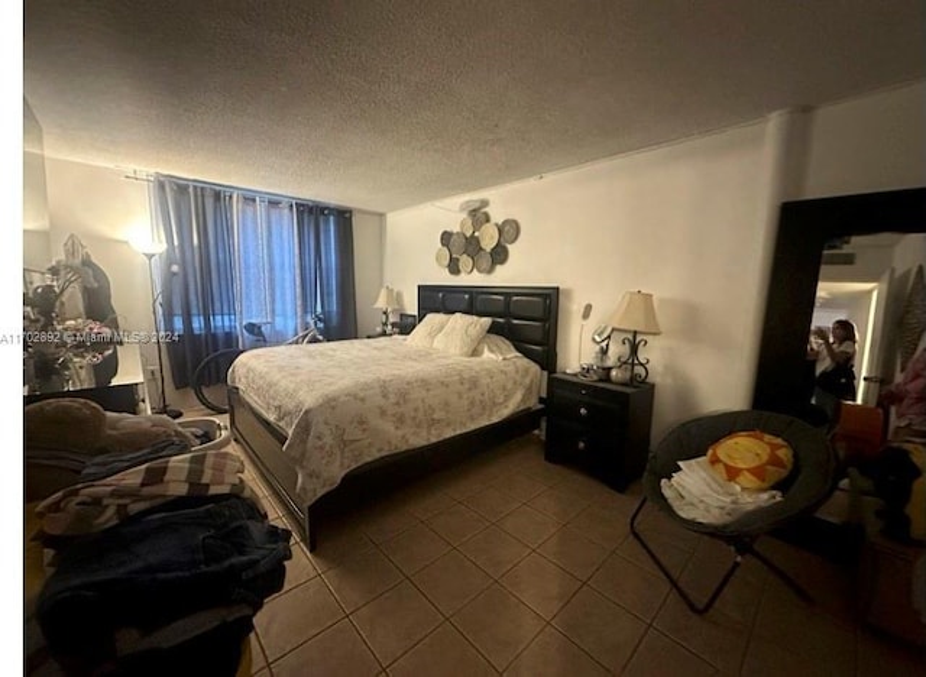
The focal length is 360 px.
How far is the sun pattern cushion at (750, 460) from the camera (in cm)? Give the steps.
Edges: (706, 459), (794, 459)
Physical span: about 40.1 cm
Span in pixels = 794 - 706 = 88 px
Depth = focal length * physical span / span in pixels = 360 * 40.1 / 88 = 164.0 cm
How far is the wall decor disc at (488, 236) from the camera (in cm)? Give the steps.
Edges: (489, 222), (489, 251)
Physical span: about 30.0 cm
Span in pixels = 251 - 222 = 29 px
Depth = focal length * physical span / span in pixels = 360 * 30.0 / 29 = 372.4 cm
